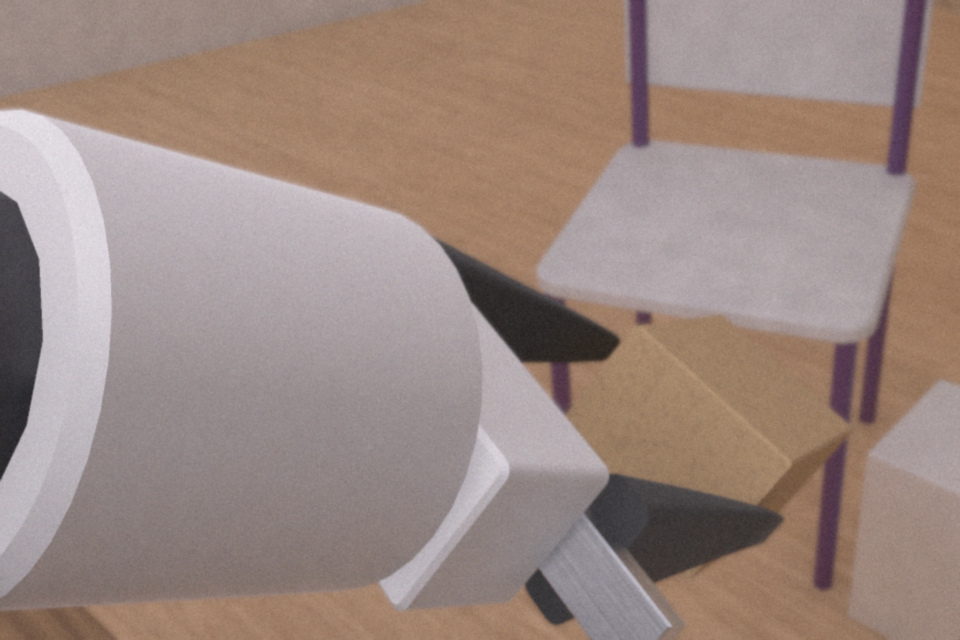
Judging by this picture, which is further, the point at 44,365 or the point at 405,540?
the point at 405,540

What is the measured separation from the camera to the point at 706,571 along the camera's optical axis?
68.61 inches

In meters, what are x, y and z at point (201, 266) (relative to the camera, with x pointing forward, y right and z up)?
(0.169, -0.039, 0.008)

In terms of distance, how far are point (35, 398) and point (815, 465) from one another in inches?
9.48

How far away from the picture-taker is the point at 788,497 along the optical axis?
0.350 metres

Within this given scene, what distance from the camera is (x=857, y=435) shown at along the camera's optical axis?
195.1cm

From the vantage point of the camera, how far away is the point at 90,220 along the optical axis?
0.159m

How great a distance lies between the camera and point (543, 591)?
24.7 cm

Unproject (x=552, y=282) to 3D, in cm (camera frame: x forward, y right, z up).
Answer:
(157.5, 9.5, 4.9)

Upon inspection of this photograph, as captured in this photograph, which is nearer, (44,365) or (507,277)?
(44,365)

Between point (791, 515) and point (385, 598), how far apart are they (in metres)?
0.623

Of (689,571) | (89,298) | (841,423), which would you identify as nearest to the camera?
(89,298)

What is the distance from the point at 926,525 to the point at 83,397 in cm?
146.3

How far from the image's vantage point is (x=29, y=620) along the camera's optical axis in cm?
51.1

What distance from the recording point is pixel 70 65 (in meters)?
3.500

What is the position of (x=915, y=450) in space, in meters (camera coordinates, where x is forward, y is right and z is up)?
(1.472, 0.533, -0.160)

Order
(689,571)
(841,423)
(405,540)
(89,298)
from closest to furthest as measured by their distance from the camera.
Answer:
(89,298) → (405,540) → (689,571) → (841,423)

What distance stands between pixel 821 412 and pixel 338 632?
146.2 centimetres

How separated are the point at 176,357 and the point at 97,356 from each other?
11 millimetres

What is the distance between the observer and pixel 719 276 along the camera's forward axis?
5.058 ft

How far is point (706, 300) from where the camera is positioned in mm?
1500

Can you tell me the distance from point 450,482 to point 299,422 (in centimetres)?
3.8

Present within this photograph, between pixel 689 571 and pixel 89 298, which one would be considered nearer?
pixel 89 298
